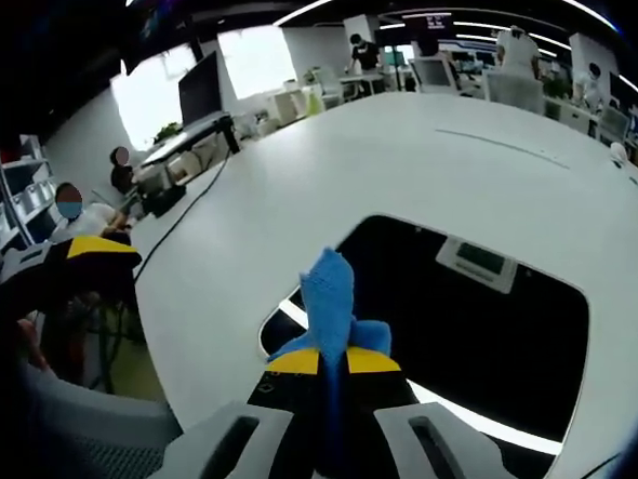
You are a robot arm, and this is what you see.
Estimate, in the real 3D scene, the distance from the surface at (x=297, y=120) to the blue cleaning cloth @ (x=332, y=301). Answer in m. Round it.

4.59

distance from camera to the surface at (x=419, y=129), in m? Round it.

0.40

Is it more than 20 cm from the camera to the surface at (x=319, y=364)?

no

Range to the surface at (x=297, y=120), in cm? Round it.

403

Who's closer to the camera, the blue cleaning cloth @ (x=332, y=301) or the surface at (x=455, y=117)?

blue cleaning cloth @ (x=332, y=301)

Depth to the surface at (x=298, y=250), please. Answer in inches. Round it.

8

